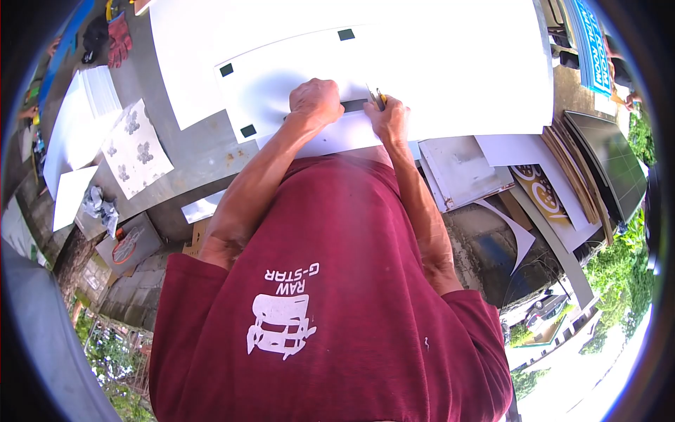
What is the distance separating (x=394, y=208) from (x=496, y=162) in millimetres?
1152

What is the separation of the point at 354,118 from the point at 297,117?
18.4cm

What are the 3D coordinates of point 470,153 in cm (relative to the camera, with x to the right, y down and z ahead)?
(83.5, -38.9, 107.3)

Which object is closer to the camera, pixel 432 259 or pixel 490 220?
pixel 432 259

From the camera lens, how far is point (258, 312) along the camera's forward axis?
0.176 metres

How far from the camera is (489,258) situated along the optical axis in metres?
0.826

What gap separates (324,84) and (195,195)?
5.173 feet

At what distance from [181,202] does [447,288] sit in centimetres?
186.2

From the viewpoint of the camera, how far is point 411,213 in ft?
1.199

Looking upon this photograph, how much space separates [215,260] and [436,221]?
357mm

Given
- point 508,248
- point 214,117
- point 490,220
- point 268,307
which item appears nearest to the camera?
point 268,307

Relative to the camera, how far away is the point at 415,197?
0.356 m

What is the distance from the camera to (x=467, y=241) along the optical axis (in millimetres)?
944

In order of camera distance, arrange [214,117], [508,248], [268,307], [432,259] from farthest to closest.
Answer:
[508,248]
[214,117]
[432,259]
[268,307]

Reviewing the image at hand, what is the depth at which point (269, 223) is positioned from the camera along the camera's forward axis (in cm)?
27.7

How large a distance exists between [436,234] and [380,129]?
21.0 centimetres

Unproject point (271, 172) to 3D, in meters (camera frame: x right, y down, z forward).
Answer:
(-0.085, -0.063, 0.288)

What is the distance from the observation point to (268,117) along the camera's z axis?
1.385 ft

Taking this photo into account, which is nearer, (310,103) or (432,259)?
(310,103)

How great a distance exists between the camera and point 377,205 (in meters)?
0.284

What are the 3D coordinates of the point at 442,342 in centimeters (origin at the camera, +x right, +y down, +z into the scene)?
(10.9, 12.3, 16.8)

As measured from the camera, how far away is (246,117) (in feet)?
1.363

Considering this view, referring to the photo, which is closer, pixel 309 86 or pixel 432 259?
pixel 309 86
